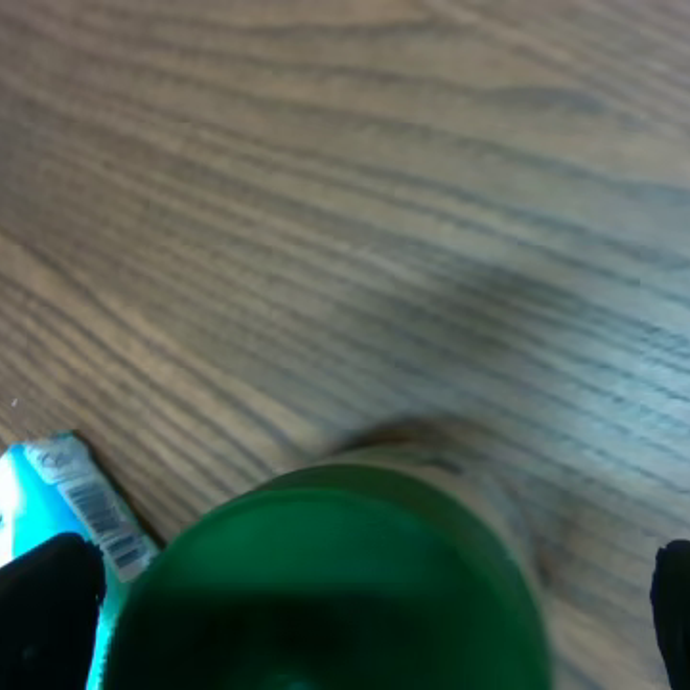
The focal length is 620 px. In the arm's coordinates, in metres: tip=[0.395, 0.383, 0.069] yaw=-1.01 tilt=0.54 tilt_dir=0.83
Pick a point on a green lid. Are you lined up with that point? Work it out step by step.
Green lid: at (342, 583)
Where the gripper would land: (388, 570)
Offset right in the image ≈ -0.004 m
Offset up in the image ≈ 0.001 m
Image right, in the arm's axes = (cos(yaw), sin(yaw)) = (cos(-1.01), sin(-1.01)) = (0.532, -0.847)
Image up, in the arm's axes = (-sin(yaw), cos(yaw)) = (0.847, 0.532)
Move = offset right · image right + offset up · image up = -0.004 · (0.532, -0.847) + 0.001 · (0.847, 0.532) = (-0.001, 0.004) m
Goal = tip + move = (0.395, 0.383) + (-0.001, 0.004) = (0.394, 0.387) m
Length of the move = √((-0.001)² + 0.004²) = 0.004 m
Lined up (within 0.02 m)? 0.004 < 0.02, so yes
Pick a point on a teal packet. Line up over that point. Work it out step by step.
Teal packet: at (43, 495)
Where the gripper would land: (388, 570)
Offset right in the image ≈ -0.099 m
Offset up in the image ≈ 0.001 m
Image right, in the arm's axes = (cos(yaw), sin(yaw)) = (cos(-1.01), sin(-1.01)) = (0.532, -0.847)
Image up, in the arm's axes = (-sin(yaw), cos(yaw)) = (0.847, 0.532)
Move = offset right · image right + offset up · image up = -0.099 · (0.532, -0.847) + 0.001 · (0.847, 0.532) = (-0.052, 0.084) m
Goal = tip + move = (0.395, 0.383) + (-0.052, 0.084) = (0.343, 0.467) m
Length of the move = √((-0.052)² + 0.084²) = 0.099 m
Lined up already (within 0.02 m)? 0.099 ≥ 0.02, so no
